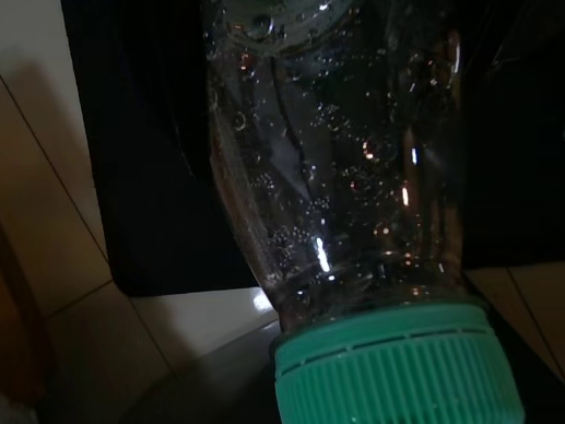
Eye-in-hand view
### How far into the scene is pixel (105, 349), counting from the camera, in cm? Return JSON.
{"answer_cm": 80.8}

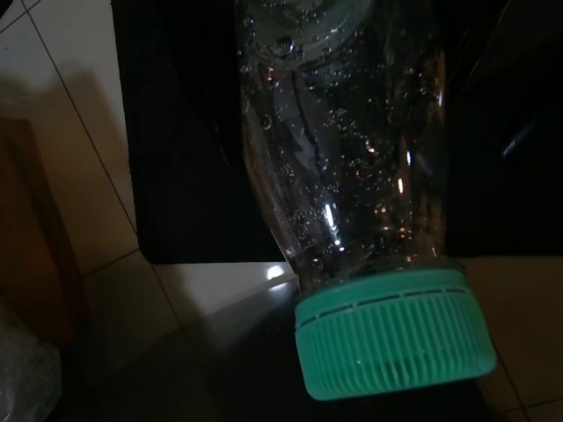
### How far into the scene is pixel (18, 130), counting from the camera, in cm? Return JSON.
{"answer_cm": 79.6}

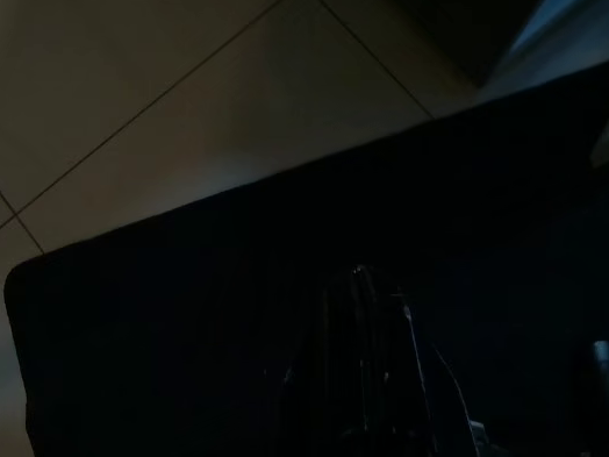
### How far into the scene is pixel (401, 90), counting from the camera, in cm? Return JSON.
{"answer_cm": 73.3}

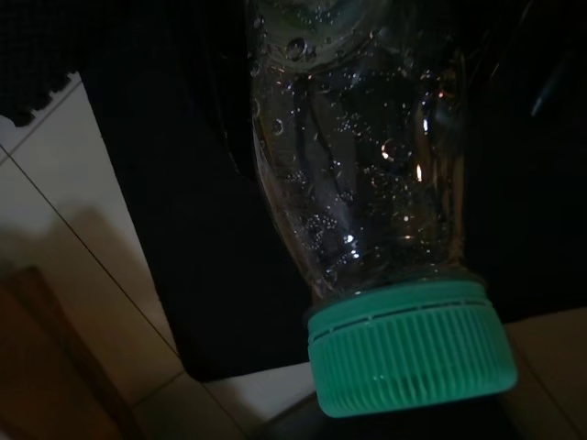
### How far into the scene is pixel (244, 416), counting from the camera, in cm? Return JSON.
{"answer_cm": 83.2}

